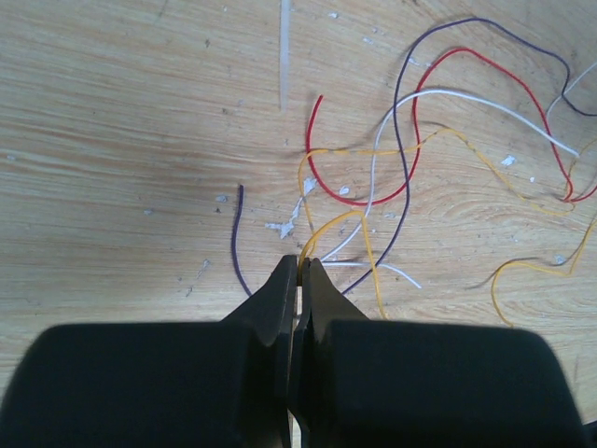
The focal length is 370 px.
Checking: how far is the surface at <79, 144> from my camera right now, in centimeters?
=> 15.9
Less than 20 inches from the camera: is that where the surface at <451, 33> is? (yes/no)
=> Yes.
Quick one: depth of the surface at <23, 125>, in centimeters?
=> 15.0
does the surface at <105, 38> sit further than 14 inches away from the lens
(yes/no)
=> No.
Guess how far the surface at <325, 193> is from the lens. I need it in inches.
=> 8.5
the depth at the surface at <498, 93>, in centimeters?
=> 28.1
